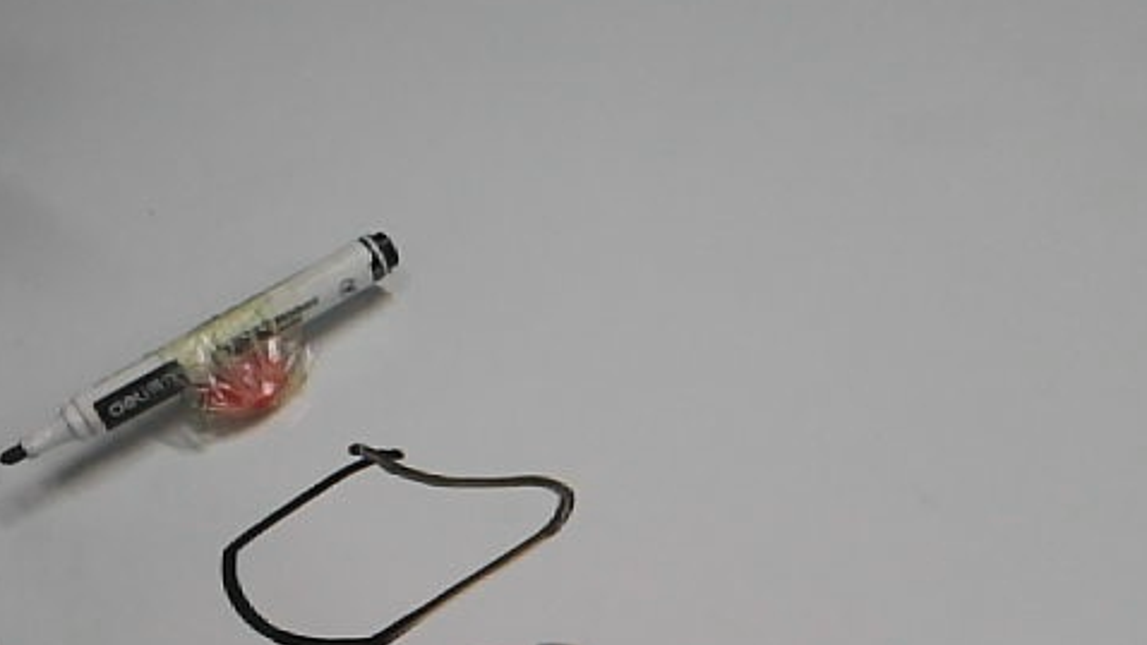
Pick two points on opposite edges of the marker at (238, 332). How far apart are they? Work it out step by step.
Real size ~ 13.8 cm
Edges: (5, 464), (392, 246)
Size in the image = sqrt((392 - 5)**2 + (464 - 246)**2) = 444 px
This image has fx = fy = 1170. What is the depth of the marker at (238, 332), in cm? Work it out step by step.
Depth = focal length * real size / size in the image = 1170 * 13.8 / 444 = 36.4 cm
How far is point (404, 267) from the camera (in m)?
0.417
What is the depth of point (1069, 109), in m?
0.425
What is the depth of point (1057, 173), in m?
0.406
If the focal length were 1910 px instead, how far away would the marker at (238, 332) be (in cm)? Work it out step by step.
Depth = focal length * real size / size in the image = 1910 * 13.8 / 444 = 59.4 cm
